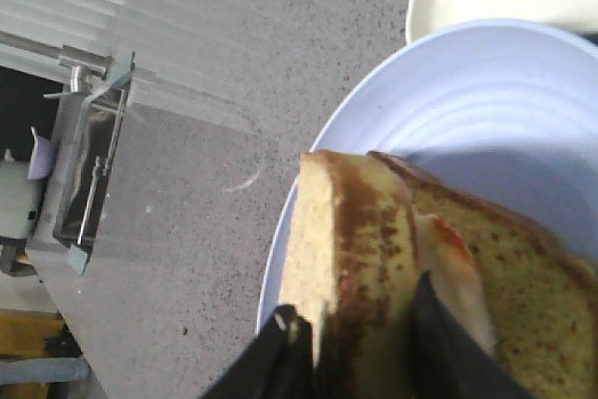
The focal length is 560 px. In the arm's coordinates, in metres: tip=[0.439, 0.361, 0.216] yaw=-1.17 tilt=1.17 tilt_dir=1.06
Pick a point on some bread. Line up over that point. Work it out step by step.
Bread: at (559, 312)
Where the gripper would land: (562, 369)
Error right in the image ≈ 0.002 m
Error up in the image ≈ 0.015 m
Image right, in the arm's axes = (cos(yaw), sin(yaw)) = (cos(-1.17), sin(-1.17)) = (0.390, -0.921)
Image up, in the arm's axes = (-sin(yaw), cos(yaw)) = (0.921, 0.390)
Move = error right * image right + error up * image up = 0.002 * (0.390, -0.921) + 0.015 * (0.921, 0.390) = (0.015, 0.004) m
New position = tip + move = (0.439, 0.361) + (0.015, 0.004) = (0.454, 0.365) m
Length of the move = sqrt(0.015^2 + 0.004^2) = 0.016 m
Lined up to begin with (within 0.02 m)? 0.016 < 0.02, so yes
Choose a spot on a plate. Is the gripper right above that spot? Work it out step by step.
Plate: at (524, 114)
Where the gripper would land: (562, 369)
Error right in the image ≈ -0.007 m
Error up in the image ≈ 0.090 m
Image right, in the arm's axes = (cos(yaw), sin(yaw)) = (cos(-1.17), sin(-1.17)) = (0.390, -0.921)
Image up, in the arm's axes = (-sin(yaw), cos(yaw)) = (0.921, 0.390)
Move = error right * image right + error up * image up = -0.007 * (0.390, -0.921) + 0.090 * (0.921, 0.390) = (0.080, 0.042) m
New position = tip + move = (0.439, 0.361) + (0.080, 0.042) = (0.519, 0.403) m
Length of the move = sqrt(0.080^2 + 0.042^2) = 0.090 m
Lined up (within 0.02 m)? 0.090 >= 0.02, so no
